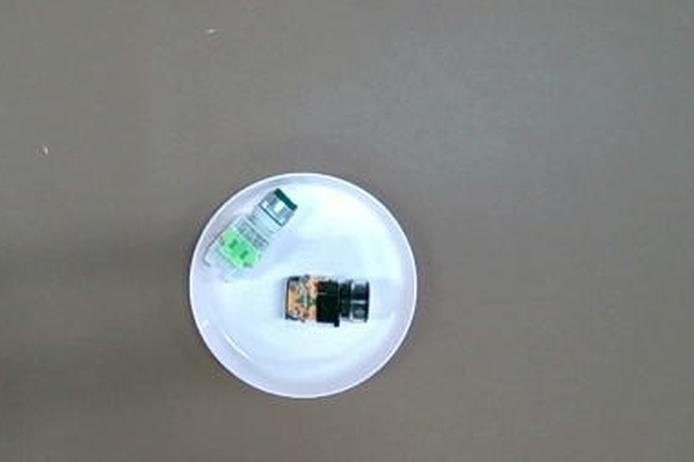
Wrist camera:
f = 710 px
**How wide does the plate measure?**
Roughly 185 mm.

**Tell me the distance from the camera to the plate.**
Roughly 583 mm.

